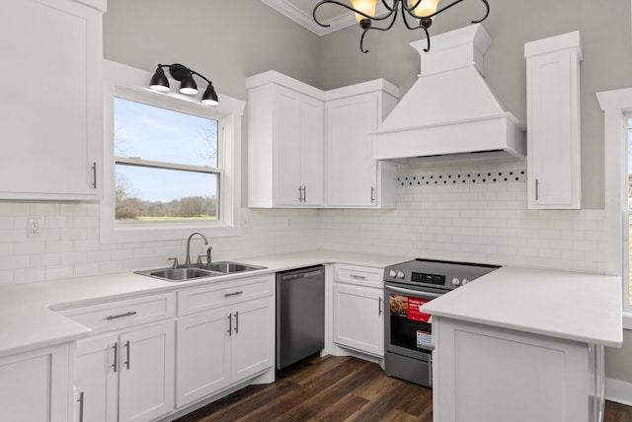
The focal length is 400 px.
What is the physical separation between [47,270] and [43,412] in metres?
1.26

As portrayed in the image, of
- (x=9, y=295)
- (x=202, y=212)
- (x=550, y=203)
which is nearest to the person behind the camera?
(x=9, y=295)

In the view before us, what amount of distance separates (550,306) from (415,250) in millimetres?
1907

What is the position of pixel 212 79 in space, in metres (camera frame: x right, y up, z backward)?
(-0.88, 1.13, -3.39)

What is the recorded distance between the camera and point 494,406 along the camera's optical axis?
5.85 ft

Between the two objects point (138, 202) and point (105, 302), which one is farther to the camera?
point (138, 202)

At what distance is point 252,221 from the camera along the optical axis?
3758mm

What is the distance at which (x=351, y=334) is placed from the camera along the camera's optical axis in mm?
3498

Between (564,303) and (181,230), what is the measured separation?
2.62 m

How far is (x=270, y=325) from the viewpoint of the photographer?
3039 mm

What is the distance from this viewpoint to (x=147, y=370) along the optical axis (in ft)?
7.52

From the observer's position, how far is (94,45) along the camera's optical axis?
2189mm

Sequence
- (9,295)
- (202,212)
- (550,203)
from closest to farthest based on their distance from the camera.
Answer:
1. (9,295)
2. (550,203)
3. (202,212)

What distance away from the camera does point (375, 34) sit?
412cm

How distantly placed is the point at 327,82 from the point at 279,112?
1204 millimetres

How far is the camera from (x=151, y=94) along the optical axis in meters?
2.96

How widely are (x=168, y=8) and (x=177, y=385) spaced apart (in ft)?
8.94

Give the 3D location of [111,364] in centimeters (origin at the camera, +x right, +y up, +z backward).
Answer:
(-110, -82, -213)

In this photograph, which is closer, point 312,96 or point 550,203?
point 550,203

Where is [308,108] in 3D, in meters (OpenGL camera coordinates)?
(-0.07, 1.01, -3.90)

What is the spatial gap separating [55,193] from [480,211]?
10.3 ft

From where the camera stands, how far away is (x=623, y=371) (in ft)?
9.34

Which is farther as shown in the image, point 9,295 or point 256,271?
point 256,271
